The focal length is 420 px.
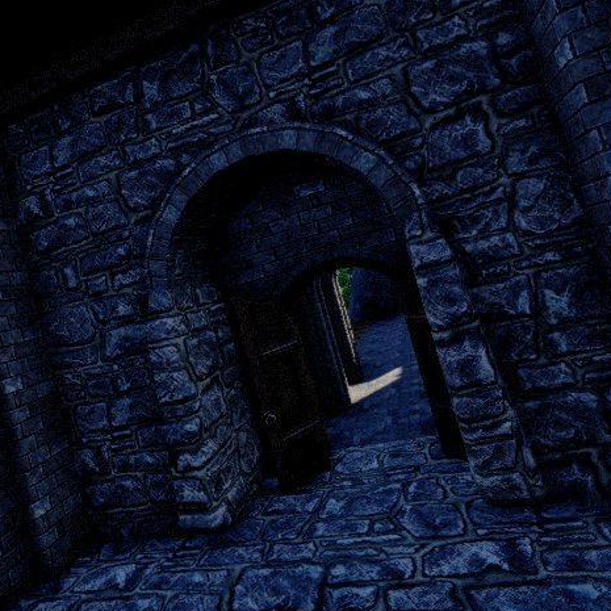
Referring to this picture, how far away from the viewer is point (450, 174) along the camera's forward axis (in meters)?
4.12

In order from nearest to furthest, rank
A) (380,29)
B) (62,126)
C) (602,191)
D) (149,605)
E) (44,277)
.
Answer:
1. (602,191)
2. (380,29)
3. (149,605)
4. (62,126)
5. (44,277)

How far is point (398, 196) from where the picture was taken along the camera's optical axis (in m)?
4.18

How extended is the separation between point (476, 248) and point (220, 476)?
152 inches

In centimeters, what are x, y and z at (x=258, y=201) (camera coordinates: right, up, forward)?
(-70, 154, 595)

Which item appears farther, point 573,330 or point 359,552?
point 359,552

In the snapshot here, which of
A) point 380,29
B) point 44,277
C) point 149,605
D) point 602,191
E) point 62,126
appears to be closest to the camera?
point 602,191

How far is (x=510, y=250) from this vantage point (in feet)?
13.5

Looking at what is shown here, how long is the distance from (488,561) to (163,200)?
15.5 ft

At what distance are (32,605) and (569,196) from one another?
696 cm

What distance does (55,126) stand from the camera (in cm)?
513

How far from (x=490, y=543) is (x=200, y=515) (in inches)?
119

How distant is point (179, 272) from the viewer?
17.1 feet

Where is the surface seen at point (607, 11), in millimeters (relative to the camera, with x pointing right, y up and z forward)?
(2255, 2217, 3057)

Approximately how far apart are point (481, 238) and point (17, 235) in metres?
5.80

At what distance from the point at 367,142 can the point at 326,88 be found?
767 millimetres

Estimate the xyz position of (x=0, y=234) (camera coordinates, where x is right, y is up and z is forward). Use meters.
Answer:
(-4.01, 0.95, 5.21)

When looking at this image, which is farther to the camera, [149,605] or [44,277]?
[44,277]

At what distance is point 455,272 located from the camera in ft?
13.3

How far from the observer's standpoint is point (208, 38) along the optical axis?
450cm

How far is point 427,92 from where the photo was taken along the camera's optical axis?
160 inches

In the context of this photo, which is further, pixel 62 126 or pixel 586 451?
pixel 62 126

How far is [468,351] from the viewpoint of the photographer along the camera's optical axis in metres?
4.09
